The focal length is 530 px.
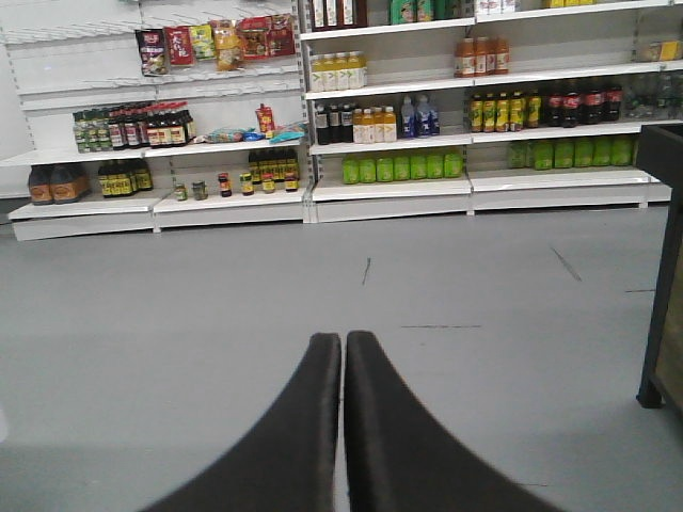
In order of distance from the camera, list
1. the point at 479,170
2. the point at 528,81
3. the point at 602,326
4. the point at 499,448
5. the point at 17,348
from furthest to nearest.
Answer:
the point at 479,170 → the point at 528,81 → the point at 17,348 → the point at 602,326 → the point at 499,448

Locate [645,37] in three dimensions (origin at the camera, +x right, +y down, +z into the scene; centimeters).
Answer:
(162.9, -107.0, 281.2)

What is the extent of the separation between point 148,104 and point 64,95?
21.46 inches

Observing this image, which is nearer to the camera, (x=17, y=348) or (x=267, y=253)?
(x=17, y=348)

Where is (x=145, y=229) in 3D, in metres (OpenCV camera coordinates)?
(-1.127, -0.058, 3.135)

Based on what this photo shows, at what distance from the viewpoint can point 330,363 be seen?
100 millimetres

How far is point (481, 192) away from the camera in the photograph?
111.66 inches

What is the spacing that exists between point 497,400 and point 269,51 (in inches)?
91.38

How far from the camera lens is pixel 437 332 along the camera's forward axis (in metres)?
1.840

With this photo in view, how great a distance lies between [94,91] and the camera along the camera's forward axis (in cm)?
323.3

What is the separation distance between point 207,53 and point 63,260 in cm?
138.7

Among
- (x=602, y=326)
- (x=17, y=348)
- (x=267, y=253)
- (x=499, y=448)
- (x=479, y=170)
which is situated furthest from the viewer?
(x=479, y=170)

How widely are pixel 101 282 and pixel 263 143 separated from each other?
1085mm

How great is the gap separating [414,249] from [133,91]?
1972 millimetres

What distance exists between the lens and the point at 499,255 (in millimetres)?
2373

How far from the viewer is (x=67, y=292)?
7.962ft

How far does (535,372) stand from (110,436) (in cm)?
123.6

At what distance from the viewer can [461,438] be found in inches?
53.78

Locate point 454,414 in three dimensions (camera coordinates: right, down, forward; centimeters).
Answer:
(32.0, 47.9, 145.3)

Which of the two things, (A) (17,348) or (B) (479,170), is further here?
(B) (479,170)

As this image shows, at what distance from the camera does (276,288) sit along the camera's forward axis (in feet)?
7.445

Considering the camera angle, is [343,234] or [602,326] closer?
[602,326]

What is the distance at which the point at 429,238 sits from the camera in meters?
2.629
